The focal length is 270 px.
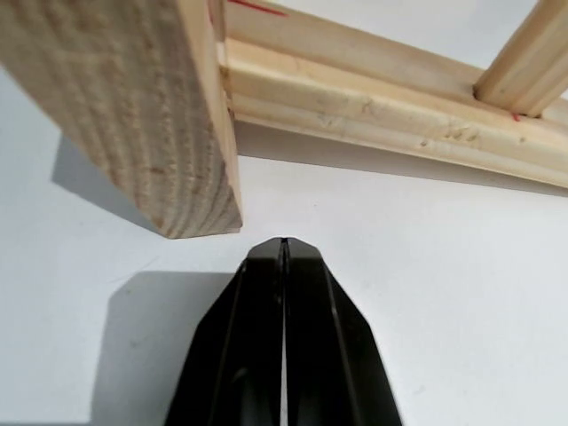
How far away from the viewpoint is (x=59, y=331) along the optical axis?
8.3 cm

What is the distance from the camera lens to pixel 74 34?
4.6 cm

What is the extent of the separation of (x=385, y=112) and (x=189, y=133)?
7.8 centimetres

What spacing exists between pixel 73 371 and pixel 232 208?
0.224 feet

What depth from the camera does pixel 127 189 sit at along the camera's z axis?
78mm

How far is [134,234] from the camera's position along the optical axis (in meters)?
0.100

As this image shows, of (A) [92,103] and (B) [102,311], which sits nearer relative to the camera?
(A) [92,103]

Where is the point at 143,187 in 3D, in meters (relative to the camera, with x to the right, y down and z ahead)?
(-0.041, -0.012, 0.078)

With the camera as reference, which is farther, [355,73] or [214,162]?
[355,73]

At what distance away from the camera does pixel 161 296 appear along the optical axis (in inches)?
3.68

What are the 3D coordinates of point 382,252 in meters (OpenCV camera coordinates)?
(0.044, 0.011, 0.120)

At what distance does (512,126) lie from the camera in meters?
0.122

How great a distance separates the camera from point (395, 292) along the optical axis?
113 millimetres

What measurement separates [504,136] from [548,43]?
3.6 centimetres

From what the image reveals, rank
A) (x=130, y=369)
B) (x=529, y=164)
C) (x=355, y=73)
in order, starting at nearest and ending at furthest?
(x=130, y=369)
(x=355, y=73)
(x=529, y=164)

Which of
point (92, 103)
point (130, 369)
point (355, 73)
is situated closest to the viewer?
point (92, 103)

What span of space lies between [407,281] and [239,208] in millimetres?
78

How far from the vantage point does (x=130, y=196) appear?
0.261 feet

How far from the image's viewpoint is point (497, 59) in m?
0.115

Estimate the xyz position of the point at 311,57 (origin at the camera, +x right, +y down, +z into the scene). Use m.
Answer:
(0.010, -0.064, 0.100)

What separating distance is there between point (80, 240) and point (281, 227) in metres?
0.074

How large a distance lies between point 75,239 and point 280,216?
0.248ft

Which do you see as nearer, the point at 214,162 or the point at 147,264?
the point at 214,162
